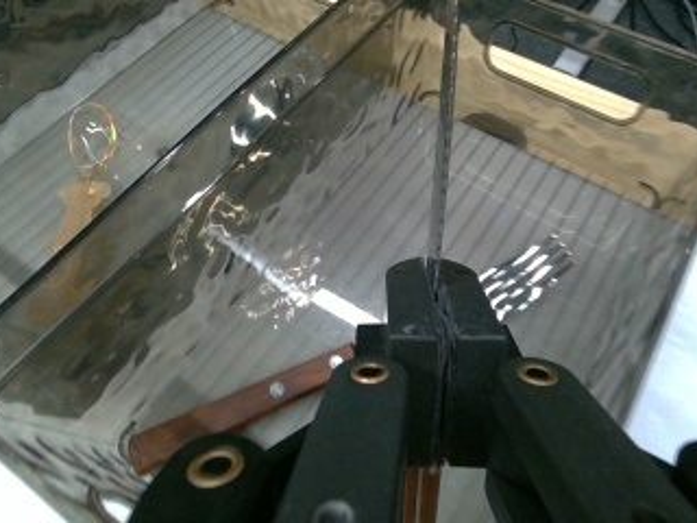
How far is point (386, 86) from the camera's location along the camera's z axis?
24.9cm

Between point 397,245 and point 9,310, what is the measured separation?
15.8cm

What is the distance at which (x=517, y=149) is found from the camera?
0.264 metres

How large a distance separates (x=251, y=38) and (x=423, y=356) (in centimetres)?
30.6

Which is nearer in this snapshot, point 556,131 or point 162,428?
point 162,428

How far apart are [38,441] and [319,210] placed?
0.499ft

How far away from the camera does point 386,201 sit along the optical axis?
0.828 feet

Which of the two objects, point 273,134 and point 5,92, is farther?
point 5,92

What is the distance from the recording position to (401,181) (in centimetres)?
25.8

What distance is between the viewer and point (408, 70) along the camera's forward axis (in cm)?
26.0

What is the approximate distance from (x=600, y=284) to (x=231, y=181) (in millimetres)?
176

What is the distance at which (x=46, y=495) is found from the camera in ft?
0.411

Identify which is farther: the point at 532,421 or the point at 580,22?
the point at 580,22

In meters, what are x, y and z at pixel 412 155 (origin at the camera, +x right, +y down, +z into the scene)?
(0.037, -0.060, 0.266)

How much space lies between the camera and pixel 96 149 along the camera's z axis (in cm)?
28.3

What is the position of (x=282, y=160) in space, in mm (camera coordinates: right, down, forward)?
(-28, -43, 205)

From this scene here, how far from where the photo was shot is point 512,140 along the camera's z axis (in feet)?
0.880
